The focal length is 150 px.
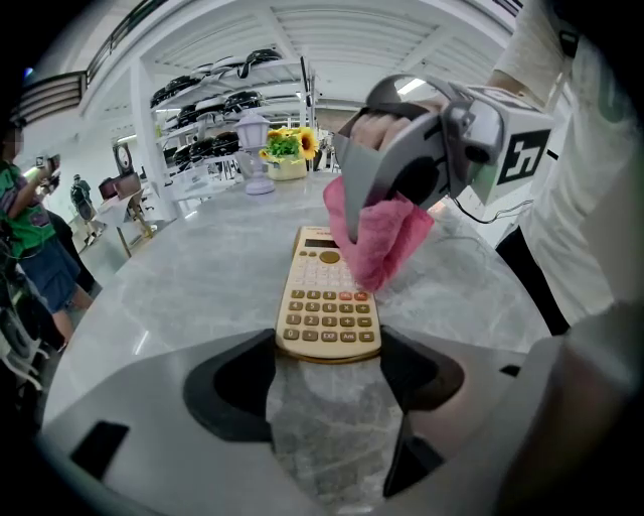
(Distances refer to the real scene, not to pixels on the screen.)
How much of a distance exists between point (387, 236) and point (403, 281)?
0.07 m

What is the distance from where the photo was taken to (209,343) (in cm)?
9.4

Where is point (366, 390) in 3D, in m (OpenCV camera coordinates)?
(0.027, 0.089, 0.079)

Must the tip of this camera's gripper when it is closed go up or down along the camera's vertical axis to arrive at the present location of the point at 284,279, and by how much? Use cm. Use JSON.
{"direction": "up", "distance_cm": 2.9}

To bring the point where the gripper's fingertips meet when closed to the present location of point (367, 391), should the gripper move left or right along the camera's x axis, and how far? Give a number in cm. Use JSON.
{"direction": "right", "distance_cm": 2.0}

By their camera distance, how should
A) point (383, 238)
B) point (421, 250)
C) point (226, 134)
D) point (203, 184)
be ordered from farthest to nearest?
point (203, 184) > point (226, 134) > point (421, 250) > point (383, 238)

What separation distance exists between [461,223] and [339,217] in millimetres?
351

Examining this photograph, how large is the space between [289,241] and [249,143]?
0.27 m

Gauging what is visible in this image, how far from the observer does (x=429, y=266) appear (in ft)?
0.56

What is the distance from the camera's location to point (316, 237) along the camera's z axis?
18.1cm

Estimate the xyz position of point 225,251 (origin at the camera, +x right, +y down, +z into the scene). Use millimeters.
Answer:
(-132, -6, 181)

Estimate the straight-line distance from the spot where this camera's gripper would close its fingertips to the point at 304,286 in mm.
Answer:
40

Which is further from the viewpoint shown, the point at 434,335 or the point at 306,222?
the point at 306,222

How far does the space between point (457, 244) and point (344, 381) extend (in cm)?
28.0

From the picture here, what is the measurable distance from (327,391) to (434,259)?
201mm

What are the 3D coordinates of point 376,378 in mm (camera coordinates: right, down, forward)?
(35, 84, 84)

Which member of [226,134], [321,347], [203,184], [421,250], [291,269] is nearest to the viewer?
[321,347]

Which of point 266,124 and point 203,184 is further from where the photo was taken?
point 203,184

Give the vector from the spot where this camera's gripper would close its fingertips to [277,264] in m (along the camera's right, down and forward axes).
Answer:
(-0.062, -0.043, 0.057)

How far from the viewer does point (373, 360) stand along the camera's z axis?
0.09 m

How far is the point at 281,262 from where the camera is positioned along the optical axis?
0.558 ft

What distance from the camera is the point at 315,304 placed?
0.11m

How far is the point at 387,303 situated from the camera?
0.13 metres

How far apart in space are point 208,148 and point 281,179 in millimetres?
1710

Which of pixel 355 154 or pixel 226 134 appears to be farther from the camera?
pixel 226 134

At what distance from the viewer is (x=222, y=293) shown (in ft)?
0.43

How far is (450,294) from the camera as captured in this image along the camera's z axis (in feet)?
0.45
